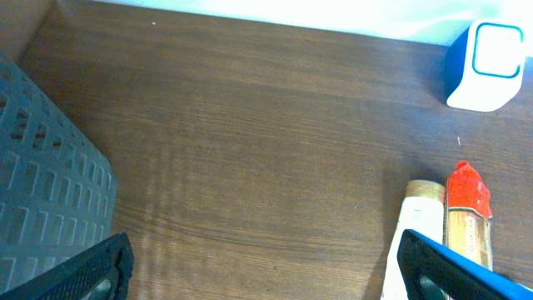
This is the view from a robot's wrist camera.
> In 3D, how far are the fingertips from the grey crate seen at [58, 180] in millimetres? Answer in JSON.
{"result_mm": 267}
